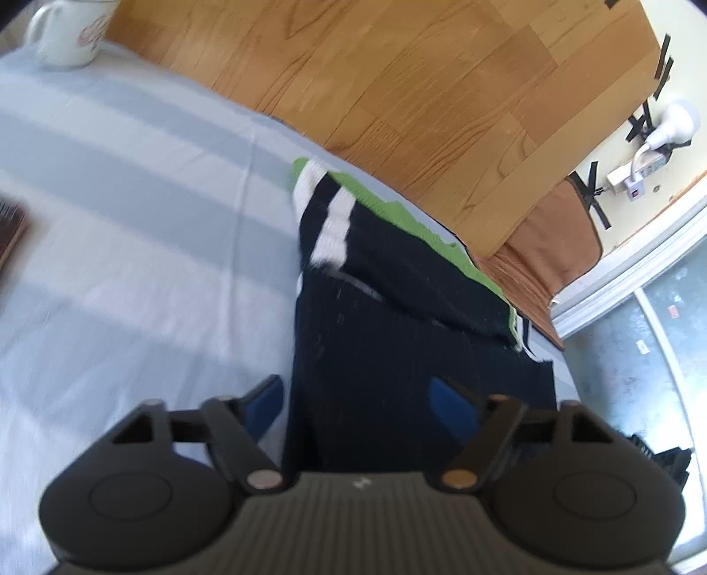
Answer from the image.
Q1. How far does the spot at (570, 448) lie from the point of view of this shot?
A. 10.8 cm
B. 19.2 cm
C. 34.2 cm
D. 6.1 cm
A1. D. 6.1 cm

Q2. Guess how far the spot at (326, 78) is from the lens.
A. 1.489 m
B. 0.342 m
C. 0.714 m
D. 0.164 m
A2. B. 0.342 m

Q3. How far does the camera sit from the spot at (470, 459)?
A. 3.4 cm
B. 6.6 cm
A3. B. 6.6 cm

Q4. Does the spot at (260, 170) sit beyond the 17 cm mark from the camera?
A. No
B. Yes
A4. B. Yes

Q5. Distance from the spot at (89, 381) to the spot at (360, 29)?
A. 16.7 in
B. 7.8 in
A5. A. 16.7 in

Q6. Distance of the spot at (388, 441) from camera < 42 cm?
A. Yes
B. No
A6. A. Yes

